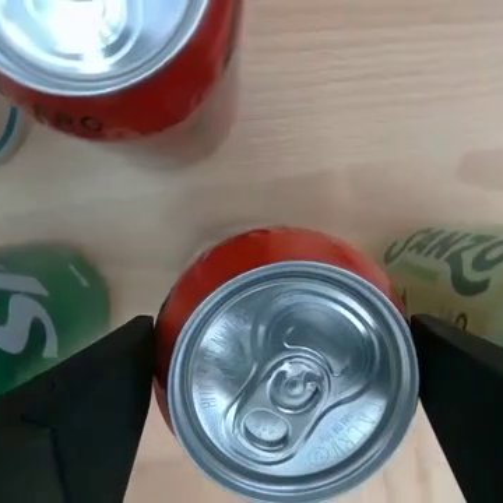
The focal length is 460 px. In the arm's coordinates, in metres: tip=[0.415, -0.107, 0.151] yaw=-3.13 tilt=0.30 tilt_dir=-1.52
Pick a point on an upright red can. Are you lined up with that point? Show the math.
Upright red can: pixel (282, 370)
Spot straight below the gripper: (289, 332)
Gap right in the picture ≈ -0.003 m
Gap up in the picture ≈ -0.004 m
Picture right, in the arm's axes = (cos(yaw), sin(yaw)) = (cos(-3.13), sin(-3.13)) = (-1.000, -0.012)
Picture up, in the arm's axes = (-sin(yaw), cos(yaw)) = (0.012, -1.000)
Move = gap right × picture right + gap up × picture up = -0.003 × (-1.000, -0.012) + (-0.004) × (0.012, -1.000) = (0.003, 0.004) m
New position = tip + move = (0.415, -0.107) + (0.003, 0.004) = (0.418, -0.103) m
Length of the move = √(0.003² + 0.004²) = 0.005 m
Lined up (within 0.02 m)? 0.005 < 0.02, so yes
